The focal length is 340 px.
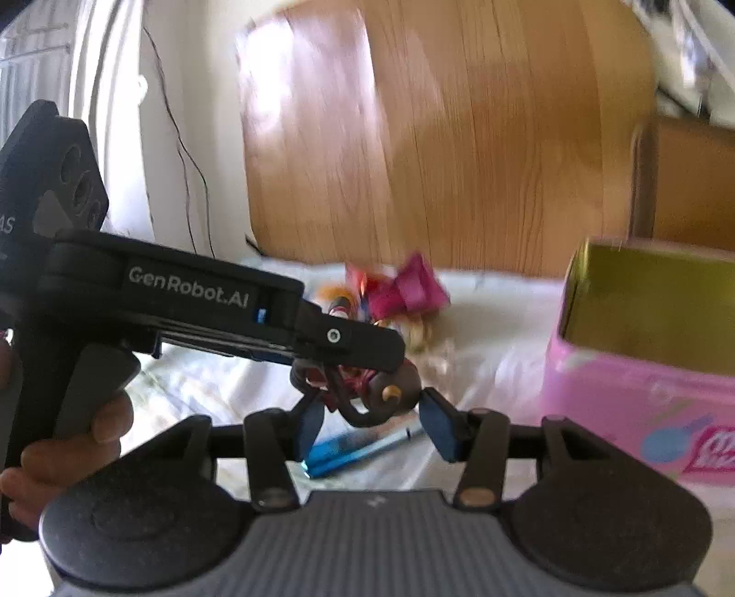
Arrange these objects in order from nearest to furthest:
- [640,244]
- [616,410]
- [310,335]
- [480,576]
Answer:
[480,576] → [310,335] → [616,410] → [640,244]

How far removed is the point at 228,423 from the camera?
9.28 inches

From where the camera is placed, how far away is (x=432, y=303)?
29.7 cm

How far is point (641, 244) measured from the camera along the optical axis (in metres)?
0.321

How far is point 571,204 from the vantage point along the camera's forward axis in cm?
39.3

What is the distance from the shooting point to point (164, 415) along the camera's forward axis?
0.813 feet

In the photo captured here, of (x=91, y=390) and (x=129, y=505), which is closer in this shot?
(x=129, y=505)

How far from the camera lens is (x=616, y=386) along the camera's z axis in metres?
0.128

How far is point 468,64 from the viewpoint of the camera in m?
0.364

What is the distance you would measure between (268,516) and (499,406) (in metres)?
0.201

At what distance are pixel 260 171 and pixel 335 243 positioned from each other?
238 millimetres

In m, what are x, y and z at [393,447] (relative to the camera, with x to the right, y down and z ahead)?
(0.010, 0.080, 0.200)

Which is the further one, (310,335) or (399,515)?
(310,335)

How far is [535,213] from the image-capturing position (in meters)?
0.425

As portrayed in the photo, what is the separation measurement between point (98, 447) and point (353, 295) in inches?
11.67

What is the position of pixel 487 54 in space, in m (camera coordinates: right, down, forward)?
(0.150, -0.355, 0.345)

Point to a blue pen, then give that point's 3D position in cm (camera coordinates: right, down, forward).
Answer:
(359,450), at (-1.1, 8.0, 19.5)

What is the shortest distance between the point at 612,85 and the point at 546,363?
40.2cm
